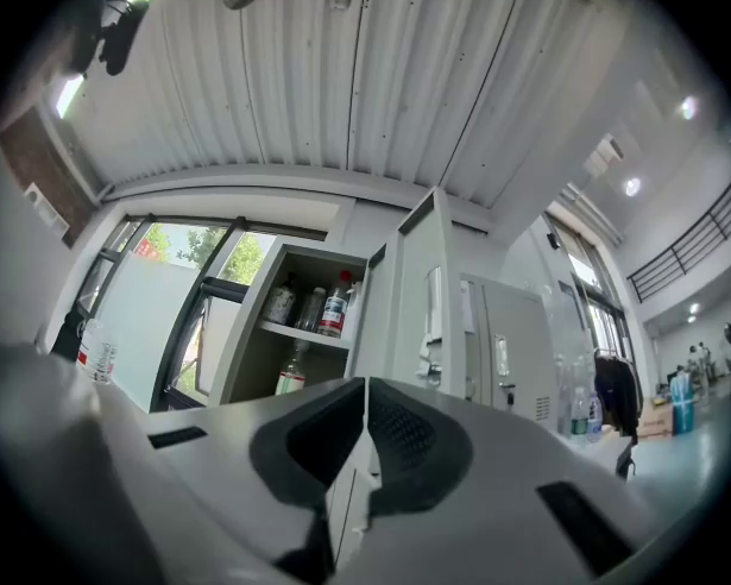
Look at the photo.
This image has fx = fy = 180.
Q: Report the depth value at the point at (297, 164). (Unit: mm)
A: 1221
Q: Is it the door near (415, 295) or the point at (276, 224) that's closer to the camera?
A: door near (415, 295)
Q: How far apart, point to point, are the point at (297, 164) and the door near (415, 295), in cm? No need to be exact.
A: 156
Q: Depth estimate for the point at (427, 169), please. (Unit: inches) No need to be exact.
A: 45
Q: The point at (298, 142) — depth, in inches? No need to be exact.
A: 42
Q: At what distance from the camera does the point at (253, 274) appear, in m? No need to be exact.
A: 1.29
